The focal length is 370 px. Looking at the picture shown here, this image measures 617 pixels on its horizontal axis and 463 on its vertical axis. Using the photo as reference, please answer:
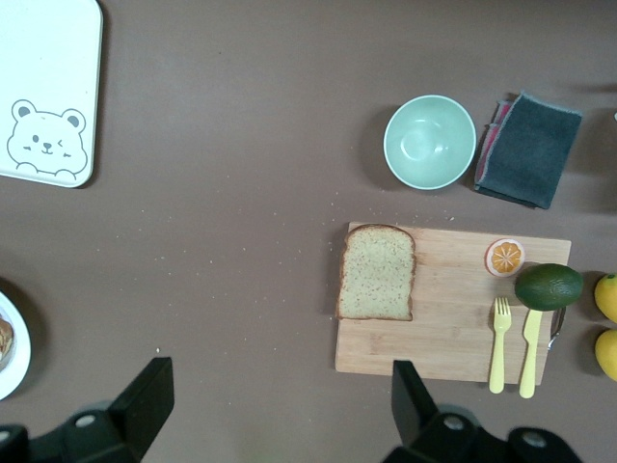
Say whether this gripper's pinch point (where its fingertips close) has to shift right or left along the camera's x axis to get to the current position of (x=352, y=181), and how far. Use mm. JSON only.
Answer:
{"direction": "right", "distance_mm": 71}

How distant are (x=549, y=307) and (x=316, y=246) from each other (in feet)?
1.083

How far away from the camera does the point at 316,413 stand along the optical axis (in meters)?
0.613

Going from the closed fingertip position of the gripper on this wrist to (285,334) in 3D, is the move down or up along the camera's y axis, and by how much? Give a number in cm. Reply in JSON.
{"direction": "down", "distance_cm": 10.0}

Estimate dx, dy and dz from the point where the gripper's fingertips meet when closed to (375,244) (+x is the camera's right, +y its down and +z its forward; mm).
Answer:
(102, -44, 366)

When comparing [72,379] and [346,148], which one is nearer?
[346,148]

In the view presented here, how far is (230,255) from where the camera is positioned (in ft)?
1.854

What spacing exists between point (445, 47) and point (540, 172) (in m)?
0.217

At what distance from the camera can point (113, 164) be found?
1.778 feet

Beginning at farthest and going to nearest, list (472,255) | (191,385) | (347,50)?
(191,385) > (472,255) > (347,50)

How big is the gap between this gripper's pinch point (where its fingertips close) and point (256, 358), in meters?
0.461

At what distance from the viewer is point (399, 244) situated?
0.527m

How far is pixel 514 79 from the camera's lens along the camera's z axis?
20.21 inches

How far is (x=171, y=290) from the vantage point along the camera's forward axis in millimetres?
577

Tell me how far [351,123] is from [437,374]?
0.407m

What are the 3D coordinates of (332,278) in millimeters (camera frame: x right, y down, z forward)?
(32, 69, 572)

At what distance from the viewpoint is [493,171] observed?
0.514 meters

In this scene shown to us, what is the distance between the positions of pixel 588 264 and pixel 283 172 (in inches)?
18.90

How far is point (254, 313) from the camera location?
0.583m

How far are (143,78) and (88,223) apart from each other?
22.9 cm

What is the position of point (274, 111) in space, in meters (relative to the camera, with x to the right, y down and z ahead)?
(-0.052, -0.172, 0.526)

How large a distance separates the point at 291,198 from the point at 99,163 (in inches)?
11.24

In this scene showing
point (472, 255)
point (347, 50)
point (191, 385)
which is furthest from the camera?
point (191, 385)

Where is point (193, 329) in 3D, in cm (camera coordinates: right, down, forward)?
(-18.6, 15.2, 58.9)

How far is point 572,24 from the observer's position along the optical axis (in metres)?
0.501

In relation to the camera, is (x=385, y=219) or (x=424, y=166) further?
(x=385, y=219)
